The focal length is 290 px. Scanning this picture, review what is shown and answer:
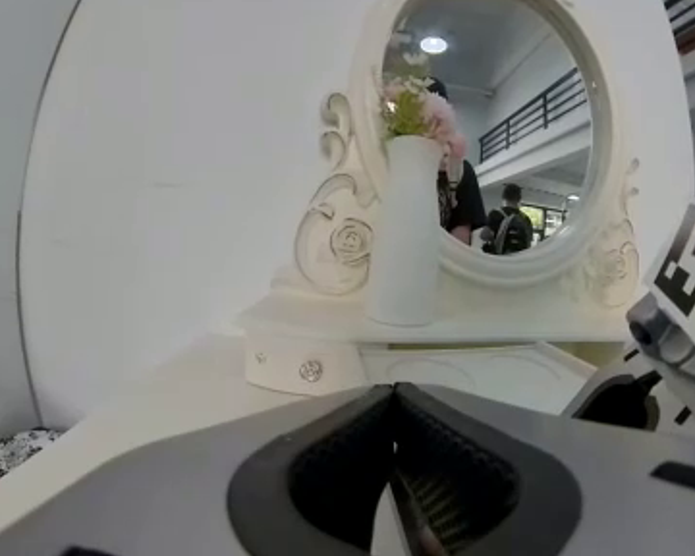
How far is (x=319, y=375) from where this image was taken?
0.324 metres

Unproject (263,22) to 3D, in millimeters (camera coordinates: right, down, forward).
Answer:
(-165, -440, 400)

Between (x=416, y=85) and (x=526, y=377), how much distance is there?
1.142 ft

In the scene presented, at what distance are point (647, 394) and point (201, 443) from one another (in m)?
0.209

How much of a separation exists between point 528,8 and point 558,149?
32.7cm

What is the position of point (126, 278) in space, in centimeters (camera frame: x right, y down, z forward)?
(-40.9, 0.9, 48.7)

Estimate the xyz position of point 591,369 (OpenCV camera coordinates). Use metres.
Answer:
(0.241, 0.100, 0.228)

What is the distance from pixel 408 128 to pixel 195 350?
0.440 metres

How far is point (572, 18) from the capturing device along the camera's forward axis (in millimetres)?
342

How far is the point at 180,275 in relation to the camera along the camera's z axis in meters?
0.472

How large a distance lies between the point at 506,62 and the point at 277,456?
0.671 m

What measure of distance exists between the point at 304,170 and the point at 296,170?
0.040 ft

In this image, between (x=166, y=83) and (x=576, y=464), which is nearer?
(x=576, y=464)

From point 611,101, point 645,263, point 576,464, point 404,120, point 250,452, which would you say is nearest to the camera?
point 576,464

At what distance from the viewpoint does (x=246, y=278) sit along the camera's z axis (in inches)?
17.96

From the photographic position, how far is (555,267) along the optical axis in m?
0.419

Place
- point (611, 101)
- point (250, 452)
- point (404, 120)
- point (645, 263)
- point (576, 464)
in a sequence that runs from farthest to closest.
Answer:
1. point (645, 263)
2. point (611, 101)
3. point (404, 120)
4. point (250, 452)
5. point (576, 464)

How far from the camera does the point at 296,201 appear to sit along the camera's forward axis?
433 mm

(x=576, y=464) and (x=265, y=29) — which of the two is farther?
(x=265, y=29)

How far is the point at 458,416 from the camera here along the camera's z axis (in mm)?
80

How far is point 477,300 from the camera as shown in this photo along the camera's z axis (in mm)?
442

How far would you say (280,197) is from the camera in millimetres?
434

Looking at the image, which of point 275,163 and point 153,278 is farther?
point 153,278
